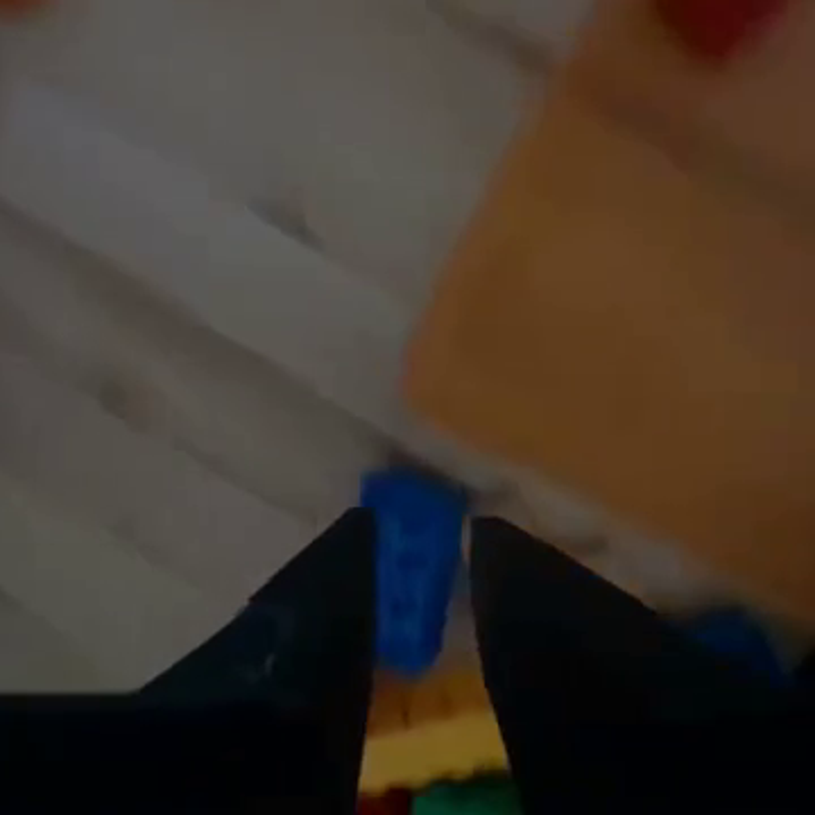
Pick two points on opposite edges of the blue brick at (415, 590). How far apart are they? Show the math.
Actual span ≈ 7.0 cm
Opposite edges: (415, 472), (415, 673)
Span in pixels = 673 - 472 = 201 px
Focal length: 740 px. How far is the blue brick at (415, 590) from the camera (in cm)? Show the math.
Depth = focal length × actual span / span in pixels = 740 × 7.0 / 201 = 25.8 cm
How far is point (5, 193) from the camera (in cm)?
27.2
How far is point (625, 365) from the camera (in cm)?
25.3
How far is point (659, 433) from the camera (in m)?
0.257
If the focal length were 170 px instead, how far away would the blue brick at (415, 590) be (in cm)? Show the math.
Depth = focal length × actual span / span in pixels = 170 × 7.0 / 201 = 5.9 cm
